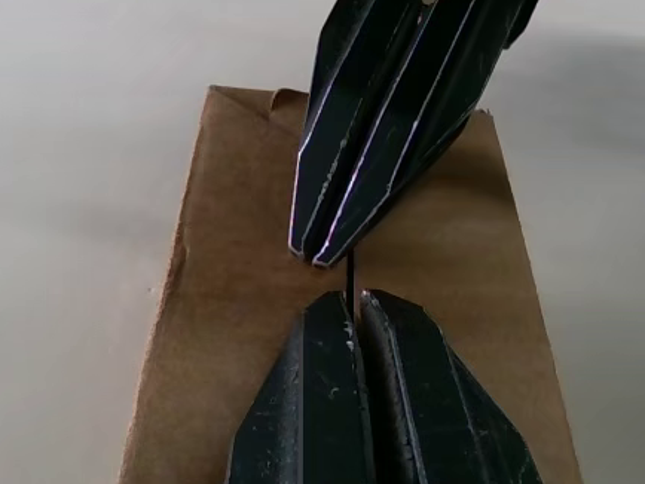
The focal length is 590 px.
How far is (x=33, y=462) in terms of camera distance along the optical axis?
13.2 centimetres

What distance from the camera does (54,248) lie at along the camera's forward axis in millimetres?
171

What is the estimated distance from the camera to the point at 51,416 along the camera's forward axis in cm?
13.9

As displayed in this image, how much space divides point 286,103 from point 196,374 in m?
0.062

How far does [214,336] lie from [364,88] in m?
0.051

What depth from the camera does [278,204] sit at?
109 millimetres

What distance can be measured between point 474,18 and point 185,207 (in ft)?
0.197

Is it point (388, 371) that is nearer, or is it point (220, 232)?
point (388, 371)

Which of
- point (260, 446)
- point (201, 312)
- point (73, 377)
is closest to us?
point (260, 446)

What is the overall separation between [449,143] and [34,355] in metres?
0.117

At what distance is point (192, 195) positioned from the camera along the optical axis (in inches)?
4.27

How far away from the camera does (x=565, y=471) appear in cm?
8.9

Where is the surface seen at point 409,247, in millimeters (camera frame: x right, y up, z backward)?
(15, -1, -107)

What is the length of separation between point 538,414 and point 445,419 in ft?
0.129

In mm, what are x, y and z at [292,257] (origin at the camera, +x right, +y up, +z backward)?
(-6, -3, -104)

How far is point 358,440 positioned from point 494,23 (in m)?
0.075

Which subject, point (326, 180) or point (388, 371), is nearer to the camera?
point (388, 371)

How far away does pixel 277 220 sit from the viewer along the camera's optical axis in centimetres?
10.7

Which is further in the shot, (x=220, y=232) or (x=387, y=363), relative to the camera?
(x=220, y=232)

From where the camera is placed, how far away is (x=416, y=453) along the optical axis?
0.195 ft

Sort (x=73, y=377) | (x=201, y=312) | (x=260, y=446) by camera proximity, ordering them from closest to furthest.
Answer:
(x=260, y=446) < (x=201, y=312) < (x=73, y=377)

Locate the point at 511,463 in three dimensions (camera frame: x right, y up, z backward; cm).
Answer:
(2.0, -2.3, -6.2)

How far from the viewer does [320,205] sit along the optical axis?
0.107 m
